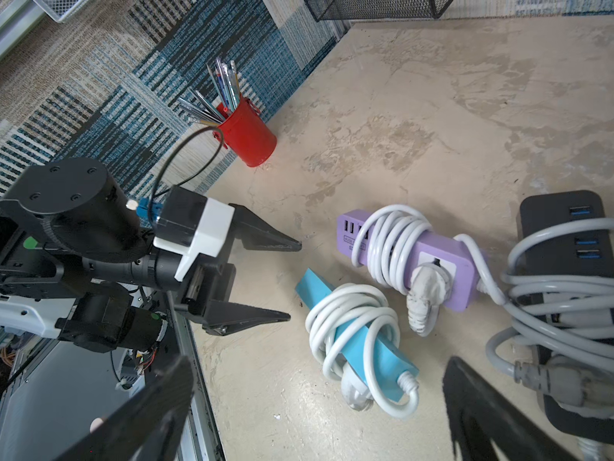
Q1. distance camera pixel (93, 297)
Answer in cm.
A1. 40

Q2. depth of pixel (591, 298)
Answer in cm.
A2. 16

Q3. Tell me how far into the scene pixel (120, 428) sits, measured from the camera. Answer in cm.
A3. 7

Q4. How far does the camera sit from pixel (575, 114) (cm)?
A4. 28

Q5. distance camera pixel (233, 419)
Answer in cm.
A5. 34

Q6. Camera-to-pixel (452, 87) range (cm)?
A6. 39

